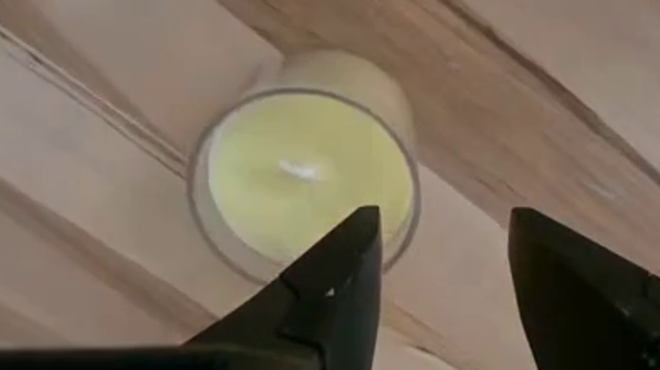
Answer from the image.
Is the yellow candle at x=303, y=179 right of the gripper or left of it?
Left, I think.

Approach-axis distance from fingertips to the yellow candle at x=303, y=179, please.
About 1.8 in along the axis.

